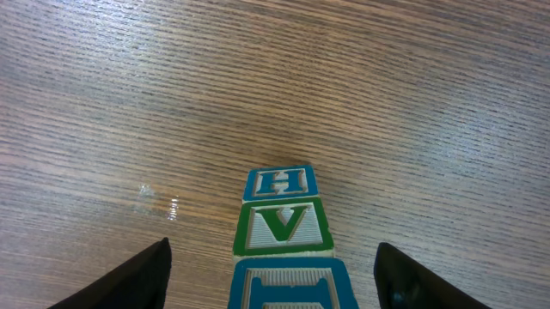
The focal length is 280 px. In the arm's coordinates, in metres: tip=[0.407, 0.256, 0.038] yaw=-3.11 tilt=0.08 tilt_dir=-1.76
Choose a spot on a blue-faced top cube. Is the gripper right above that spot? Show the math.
Blue-faced top cube: pixel (273, 183)
Spot straight below the gripper: (270, 191)
Gap right in the image ≈ 0.000 m
Gap up in the image ≈ 0.014 m
Image right, in the arm's axes = (cos(yaw), sin(yaw)) = (cos(-3.11), sin(-3.11)) = (-1.000, -0.032)
Image up, in the arm's axes = (-sin(yaw), cos(yaw)) = (0.032, -1.000)
Move = gap right * image right + gap up * image up = 0.000 * (-1.000, -0.032) + 0.014 * (0.032, -1.000) = (0.000, -0.014) m
Target = tip + move = (0.407, 0.256) + (0.000, -0.014) = (0.407, 0.242) m
Distance to move = sqrt(0.000^2 + (-0.014)^2) = 0.014 m
Lined up (within 0.02 m)? 0.014 < 0.02, so yes
